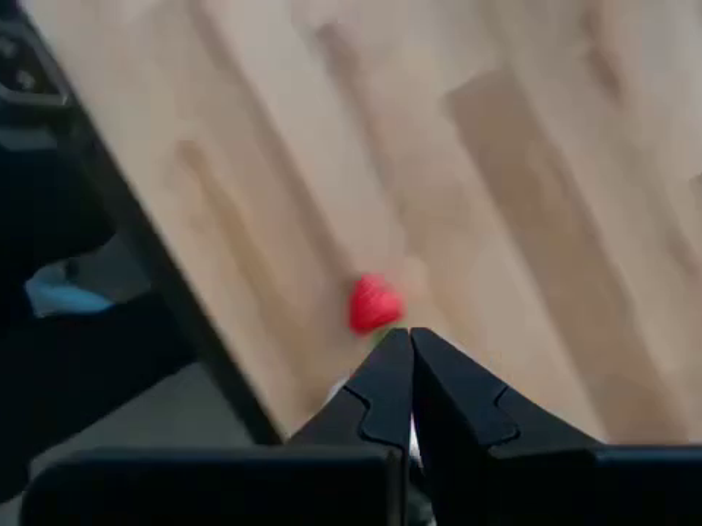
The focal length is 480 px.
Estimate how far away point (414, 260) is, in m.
0.278
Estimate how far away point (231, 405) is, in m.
0.308
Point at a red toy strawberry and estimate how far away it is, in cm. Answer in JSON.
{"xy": [376, 304], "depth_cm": 26.0}
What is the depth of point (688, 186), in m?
0.255
